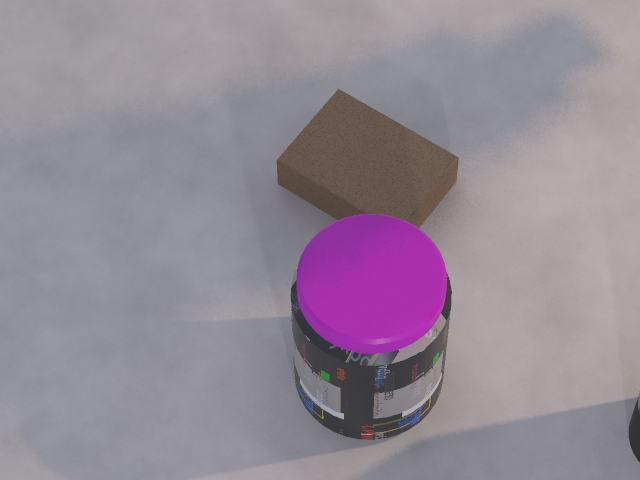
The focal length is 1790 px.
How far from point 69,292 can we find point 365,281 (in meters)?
0.227

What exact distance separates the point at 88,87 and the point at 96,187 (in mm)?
80

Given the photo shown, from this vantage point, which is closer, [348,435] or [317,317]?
[317,317]

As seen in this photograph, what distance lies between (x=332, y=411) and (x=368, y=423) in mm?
22

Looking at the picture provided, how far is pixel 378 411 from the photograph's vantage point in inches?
40.00

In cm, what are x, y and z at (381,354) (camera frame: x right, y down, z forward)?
(3.3, 6.2, 96.5)

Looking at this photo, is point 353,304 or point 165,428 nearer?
point 353,304

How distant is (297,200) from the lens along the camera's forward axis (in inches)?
44.96

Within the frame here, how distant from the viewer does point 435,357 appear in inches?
39.28

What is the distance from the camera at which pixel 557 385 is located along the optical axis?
3.518 feet

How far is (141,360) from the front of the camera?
1.084 meters

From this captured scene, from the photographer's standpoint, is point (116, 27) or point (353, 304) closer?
point (353, 304)

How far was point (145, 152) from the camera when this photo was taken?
1.162 metres

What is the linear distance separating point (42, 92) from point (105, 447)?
26.4 centimetres

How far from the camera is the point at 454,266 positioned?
1116mm

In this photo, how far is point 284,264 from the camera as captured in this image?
1117 mm

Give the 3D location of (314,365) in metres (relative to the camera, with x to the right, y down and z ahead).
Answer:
(-0.003, 0.070, 0.995)

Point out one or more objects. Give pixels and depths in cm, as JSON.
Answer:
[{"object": "box", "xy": [365, 164], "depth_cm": 112.0}]
